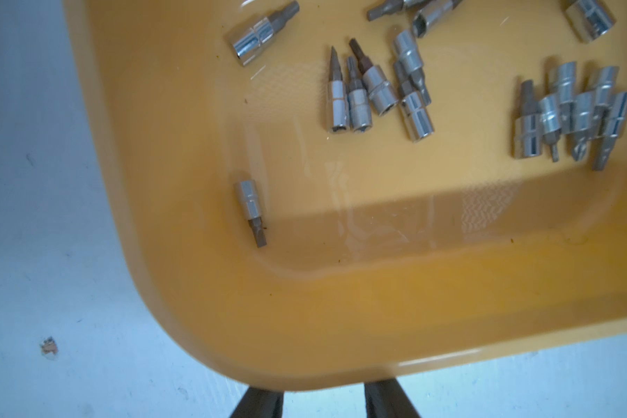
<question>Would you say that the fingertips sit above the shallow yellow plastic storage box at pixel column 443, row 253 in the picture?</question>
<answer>no</answer>
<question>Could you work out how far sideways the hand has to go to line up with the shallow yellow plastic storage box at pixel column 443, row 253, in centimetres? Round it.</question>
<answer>right: 8 cm</answer>
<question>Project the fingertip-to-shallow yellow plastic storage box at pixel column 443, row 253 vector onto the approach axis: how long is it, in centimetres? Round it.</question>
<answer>approximately 5 cm</answer>
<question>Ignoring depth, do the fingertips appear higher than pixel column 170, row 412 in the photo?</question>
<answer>yes</answer>
